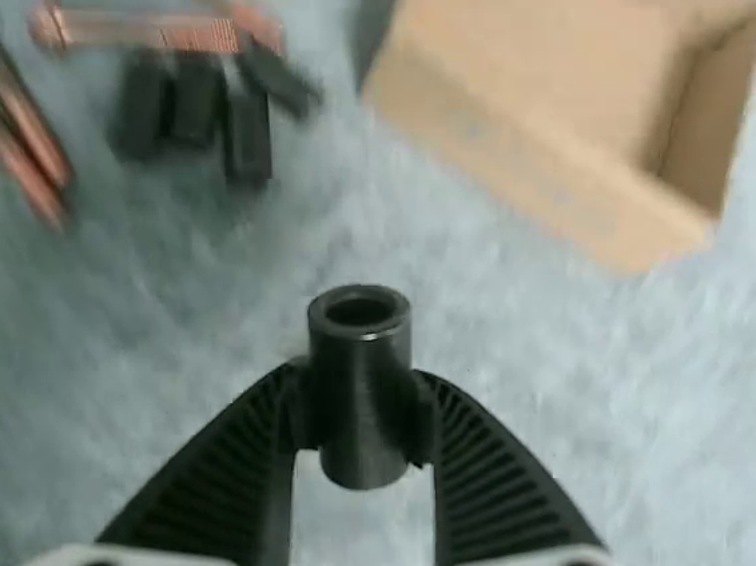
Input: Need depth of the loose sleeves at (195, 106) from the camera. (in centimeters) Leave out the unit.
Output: 22.7
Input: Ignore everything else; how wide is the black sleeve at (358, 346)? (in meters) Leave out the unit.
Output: 0.022
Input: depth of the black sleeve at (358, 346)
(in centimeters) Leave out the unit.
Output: 10.8
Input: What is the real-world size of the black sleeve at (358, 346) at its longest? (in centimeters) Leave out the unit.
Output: 4.0
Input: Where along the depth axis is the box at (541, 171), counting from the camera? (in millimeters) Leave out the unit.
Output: 254
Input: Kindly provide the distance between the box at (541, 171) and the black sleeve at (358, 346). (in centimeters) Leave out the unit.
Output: 17.0
